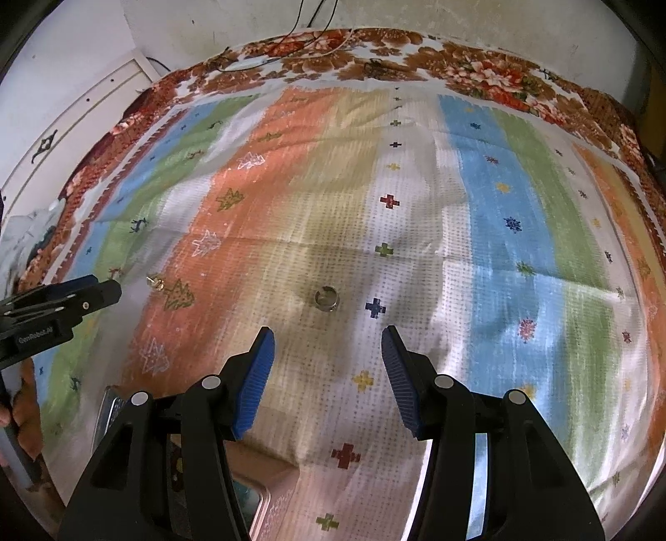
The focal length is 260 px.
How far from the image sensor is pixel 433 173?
268 mm

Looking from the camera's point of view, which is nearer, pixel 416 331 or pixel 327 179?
pixel 416 331

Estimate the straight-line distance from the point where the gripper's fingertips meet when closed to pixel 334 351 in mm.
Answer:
64

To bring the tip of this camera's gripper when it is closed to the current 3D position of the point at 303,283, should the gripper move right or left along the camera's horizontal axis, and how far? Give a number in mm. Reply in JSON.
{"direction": "left", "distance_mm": 26}

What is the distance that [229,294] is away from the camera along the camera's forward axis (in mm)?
223

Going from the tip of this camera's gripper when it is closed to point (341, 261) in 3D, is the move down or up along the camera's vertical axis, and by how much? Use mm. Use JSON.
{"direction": "up", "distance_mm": 46}

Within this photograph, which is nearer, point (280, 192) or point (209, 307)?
point (209, 307)

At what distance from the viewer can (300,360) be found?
18.8 cm

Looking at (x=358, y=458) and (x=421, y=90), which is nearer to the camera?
(x=358, y=458)

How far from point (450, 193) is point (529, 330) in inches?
6.44

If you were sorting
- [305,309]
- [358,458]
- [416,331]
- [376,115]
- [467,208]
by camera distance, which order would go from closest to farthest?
[358,458] → [416,331] → [305,309] → [467,208] → [376,115]

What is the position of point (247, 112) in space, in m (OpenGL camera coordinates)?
(-0.163, 0.307, -0.404)

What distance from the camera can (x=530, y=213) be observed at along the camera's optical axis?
0.757ft

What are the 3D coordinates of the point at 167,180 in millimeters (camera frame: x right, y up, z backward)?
(-269, 151, -336)

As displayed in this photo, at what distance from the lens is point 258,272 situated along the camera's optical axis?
9.09 inches

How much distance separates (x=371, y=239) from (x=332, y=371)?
12.2 centimetres

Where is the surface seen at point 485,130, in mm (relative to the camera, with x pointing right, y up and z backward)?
(257, 239, -325)

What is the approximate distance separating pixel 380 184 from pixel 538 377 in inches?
9.92

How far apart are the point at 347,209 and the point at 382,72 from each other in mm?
466

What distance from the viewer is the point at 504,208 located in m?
0.236

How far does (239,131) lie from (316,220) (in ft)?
0.892

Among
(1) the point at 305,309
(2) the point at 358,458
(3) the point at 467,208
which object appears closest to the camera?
(2) the point at 358,458

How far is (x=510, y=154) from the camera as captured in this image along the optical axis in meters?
0.290

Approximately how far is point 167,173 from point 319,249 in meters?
0.325

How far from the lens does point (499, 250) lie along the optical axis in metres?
0.210

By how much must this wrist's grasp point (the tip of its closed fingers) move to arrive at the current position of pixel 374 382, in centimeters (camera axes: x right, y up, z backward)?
(2.9, -4.3, -4.3)

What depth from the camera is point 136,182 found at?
35.6 centimetres
